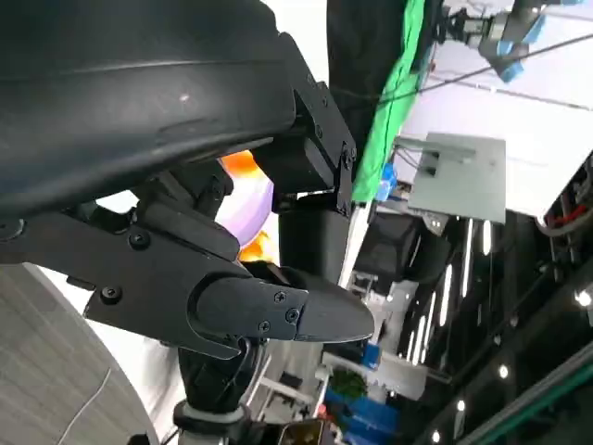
<question>distance from camera to the surface at (571, 345)? Reply in plain English.</question>
<answer>It's 323 centimeters away.</answer>
<question>Judging from the image, how far is the surface at (478, 261) from the surface at (383, 108)? Reply in plain English.</question>
<answer>About 490 centimeters apart.</answer>
<question>Which would the camera see as farther away: the surface at (359, 193) or the surface at (368, 26)? Reply in plain English.</question>
<answer>The surface at (359, 193) lies farther out.</answer>
<question>Now find how far the surface at (472, 375) is from the surface at (571, 345). Reply in plain English.</question>
<answer>approx 149 centimeters</answer>
<question>distance camera the surface at (472, 375)
Reply in plain English.</question>
<answer>About 446 centimeters from the camera.</answer>
<question>I'm trying to figure out if the surface at (243, 225) or the surface at (383, 108) is closer to the camera. Which? Reply in plain English.</question>
<answer>The nearer one is the surface at (243, 225).</answer>
<question>Checking: how far is the surface at (478, 261) from my camera right now? Reply in plain English.</question>
<answer>Its depth is about 515 centimeters.</answer>
<question>Based on this photo, what's the distance between the surface at (243, 225) and the surface at (368, 26)? Reply in plain English.</question>
<answer>I get 58 centimeters.</answer>
